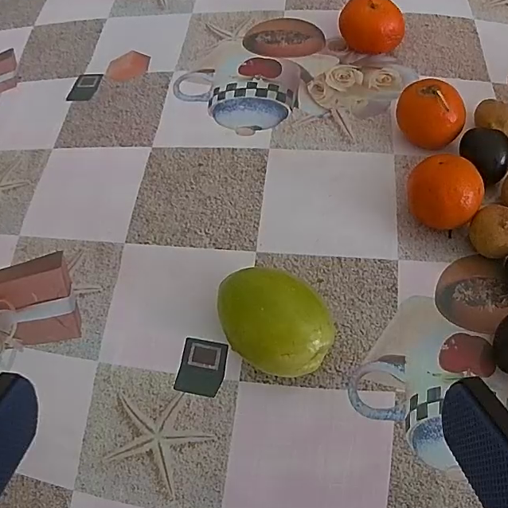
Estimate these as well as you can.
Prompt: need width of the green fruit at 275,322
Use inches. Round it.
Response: 2 in

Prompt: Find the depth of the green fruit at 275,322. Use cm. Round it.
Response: 18 cm

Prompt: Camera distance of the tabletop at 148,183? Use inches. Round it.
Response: 10 in

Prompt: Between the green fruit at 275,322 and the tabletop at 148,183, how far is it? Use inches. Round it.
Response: 5 in

